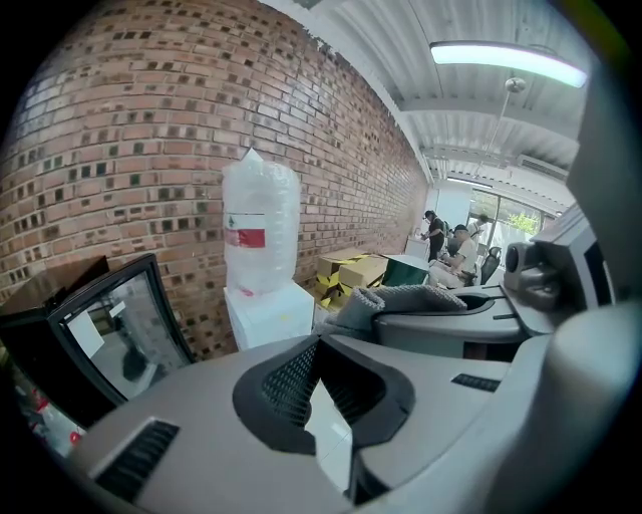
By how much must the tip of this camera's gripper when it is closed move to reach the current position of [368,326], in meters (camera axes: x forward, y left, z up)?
(0.004, -0.031, -0.006)

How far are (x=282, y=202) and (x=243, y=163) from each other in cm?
15.9

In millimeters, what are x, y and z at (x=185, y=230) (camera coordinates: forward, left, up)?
(493, 558, 99)

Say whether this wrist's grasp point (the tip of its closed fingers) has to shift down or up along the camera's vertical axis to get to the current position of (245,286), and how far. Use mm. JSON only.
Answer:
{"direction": "down", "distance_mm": 55}

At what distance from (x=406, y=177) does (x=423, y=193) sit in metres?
1.811

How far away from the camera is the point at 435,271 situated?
1713 millimetres

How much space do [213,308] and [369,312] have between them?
0.843 metres

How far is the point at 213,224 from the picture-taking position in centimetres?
57.2

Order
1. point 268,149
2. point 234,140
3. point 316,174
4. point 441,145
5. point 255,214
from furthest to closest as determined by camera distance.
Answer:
point 441,145
point 316,174
point 268,149
point 234,140
point 255,214

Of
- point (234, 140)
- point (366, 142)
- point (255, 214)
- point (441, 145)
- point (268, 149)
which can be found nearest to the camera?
point (255, 214)

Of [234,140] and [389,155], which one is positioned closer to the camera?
[234,140]

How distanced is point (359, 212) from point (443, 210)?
389.7 centimetres

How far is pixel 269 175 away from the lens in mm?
378

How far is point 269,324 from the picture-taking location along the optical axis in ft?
1.575

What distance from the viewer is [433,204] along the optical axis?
12.080 ft

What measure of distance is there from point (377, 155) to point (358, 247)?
0.972 metres

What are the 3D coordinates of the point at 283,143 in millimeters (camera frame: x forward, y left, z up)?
(671, 197, 580)

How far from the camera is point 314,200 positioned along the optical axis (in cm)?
94.5

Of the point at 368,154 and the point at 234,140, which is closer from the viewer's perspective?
the point at 234,140

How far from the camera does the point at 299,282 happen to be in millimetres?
1081

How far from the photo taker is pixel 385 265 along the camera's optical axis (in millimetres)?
933

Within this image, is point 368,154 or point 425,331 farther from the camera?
point 368,154

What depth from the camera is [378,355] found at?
71 mm

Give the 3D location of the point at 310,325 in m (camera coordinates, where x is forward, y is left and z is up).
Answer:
(0.661, 0.050, -0.331)

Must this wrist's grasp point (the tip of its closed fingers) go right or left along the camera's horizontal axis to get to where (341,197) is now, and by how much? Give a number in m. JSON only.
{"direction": "right", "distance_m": 0.149}

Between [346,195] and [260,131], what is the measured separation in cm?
77.4

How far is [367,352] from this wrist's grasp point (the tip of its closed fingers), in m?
0.039
